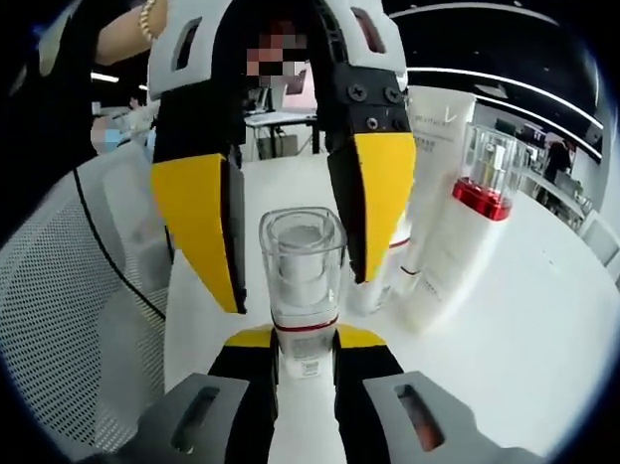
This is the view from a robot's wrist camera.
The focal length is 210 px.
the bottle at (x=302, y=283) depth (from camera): 7 centimeters
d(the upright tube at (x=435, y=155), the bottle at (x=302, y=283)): 13 centimeters
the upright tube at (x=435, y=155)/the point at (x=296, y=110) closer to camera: The upright tube at (x=435, y=155)
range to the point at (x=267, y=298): 19 centimeters
